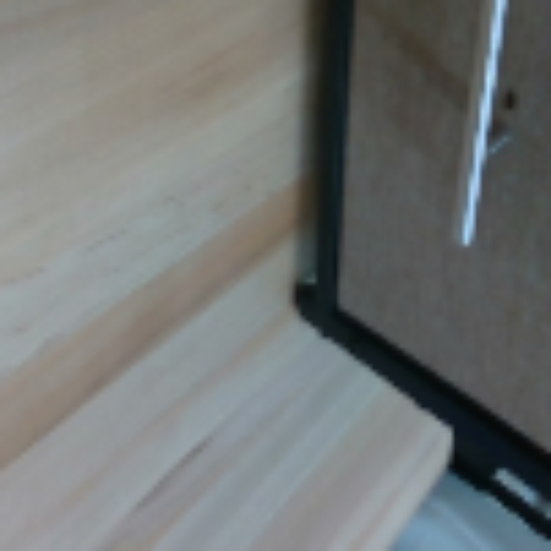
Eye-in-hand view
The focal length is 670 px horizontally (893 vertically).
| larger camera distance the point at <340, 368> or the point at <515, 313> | The point at <340, 368> |
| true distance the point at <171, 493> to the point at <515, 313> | 9.4 inches |
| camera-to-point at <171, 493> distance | 18.0 inches |
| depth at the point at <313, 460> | 22.9 inches |
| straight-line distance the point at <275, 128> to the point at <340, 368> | 7.7 inches |
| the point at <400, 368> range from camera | 17.0 inches |
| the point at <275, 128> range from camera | 17.3 inches |
